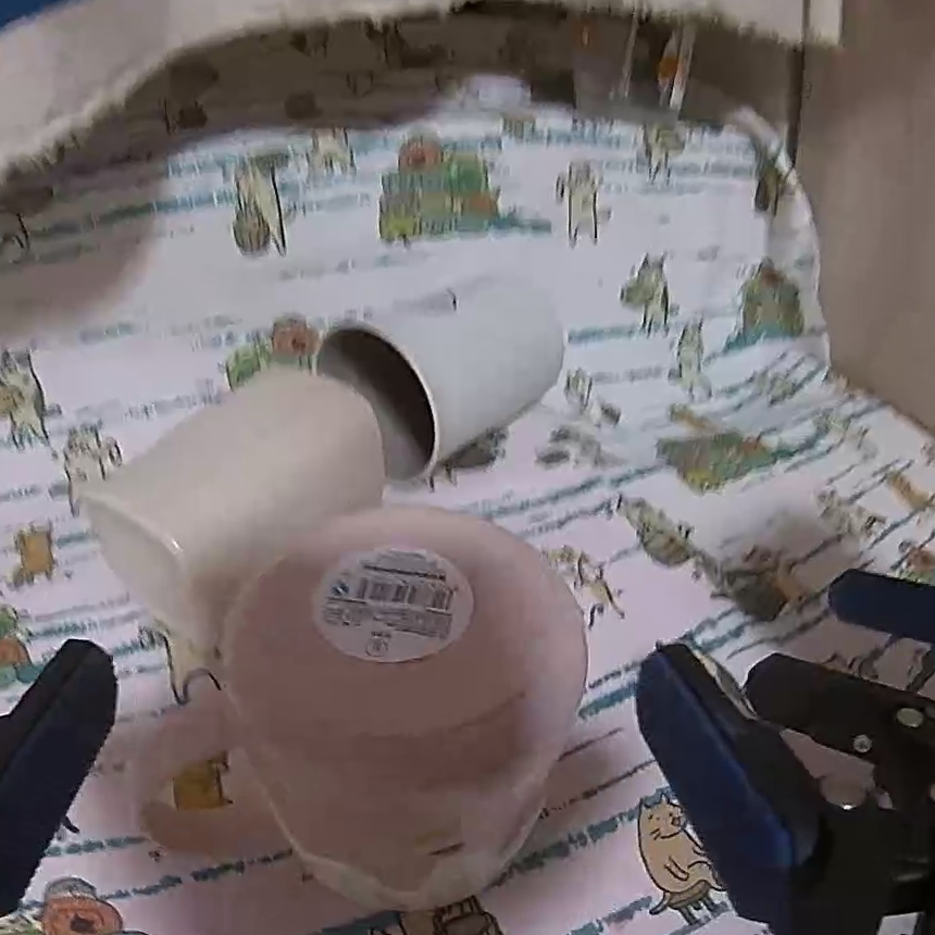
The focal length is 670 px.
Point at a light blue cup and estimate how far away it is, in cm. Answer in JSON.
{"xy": [462, 376], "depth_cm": 28.8}
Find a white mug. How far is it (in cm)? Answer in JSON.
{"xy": [245, 485], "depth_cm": 22.8}
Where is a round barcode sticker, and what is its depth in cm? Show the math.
Position in the image: (397, 605)
Opposite edges: (313, 606), (473, 606)
Span in pixels = 473 − 313 = 160 px
Real span ≈ 3.4 cm
Distance from the camera = focal length × real span ÷ span in pixels = 670 × 3.4 ÷ 160 = 14.2 cm
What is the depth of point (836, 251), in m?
0.393
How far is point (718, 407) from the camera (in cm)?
41.4
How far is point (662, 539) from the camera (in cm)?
27.7
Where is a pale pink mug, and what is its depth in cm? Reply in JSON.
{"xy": [408, 702], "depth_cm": 12.2}
